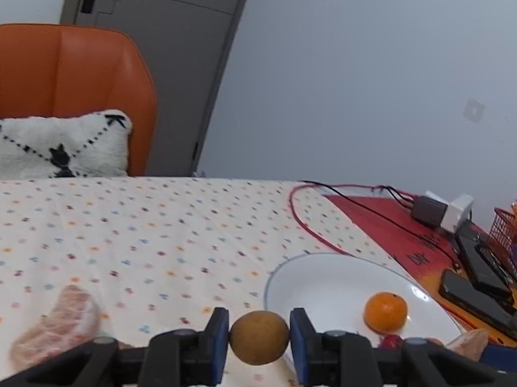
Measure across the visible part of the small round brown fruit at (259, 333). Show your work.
Real span ≈ 2.2 cm
Opposite edges: (259, 310), (259, 365)
Apparent span = 365 − 310 = 55 px
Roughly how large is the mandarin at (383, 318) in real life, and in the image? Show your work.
Real span ≈ 4.1 cm
Opposite edges: (377, 333), (394, 293)
Apparent span = √((394 − 377)² + (333 − 293)²) = 43 px
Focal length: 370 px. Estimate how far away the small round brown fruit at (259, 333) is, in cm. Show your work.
Depth = focal length × real span / apparent span = 370 × 2.2 / 55 = 14.8 cm
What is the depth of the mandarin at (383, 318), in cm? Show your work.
Depth = focal length × real span / apparent span = 370 × 4.1 / 43 = 35.3 cm
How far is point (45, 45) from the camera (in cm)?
65.1
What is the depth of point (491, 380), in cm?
7.0
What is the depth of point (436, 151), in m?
0.928
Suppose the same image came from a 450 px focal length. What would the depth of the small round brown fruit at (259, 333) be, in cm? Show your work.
Depth = focal length × real span / apparent span = 450 × 2.2 / 55 = 18.0 cm
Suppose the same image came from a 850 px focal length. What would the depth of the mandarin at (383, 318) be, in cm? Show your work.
Depth = focal length × real span / apparent span = 850 × 4.1 / 43 = 81.0 cm
